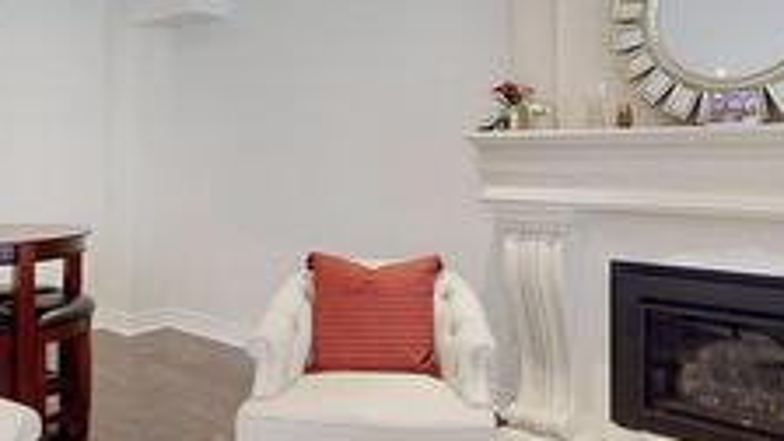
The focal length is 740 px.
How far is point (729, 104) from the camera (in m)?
2.587
